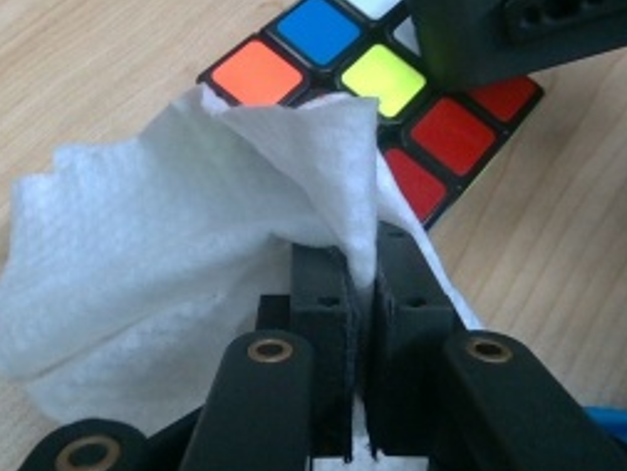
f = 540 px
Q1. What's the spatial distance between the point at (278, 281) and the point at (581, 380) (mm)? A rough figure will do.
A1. Approx. 118 millimetres

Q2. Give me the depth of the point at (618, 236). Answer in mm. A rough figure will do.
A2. Approx. 180 millimetres

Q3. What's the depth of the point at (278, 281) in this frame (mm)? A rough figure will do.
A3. Approx. 83 millimetres

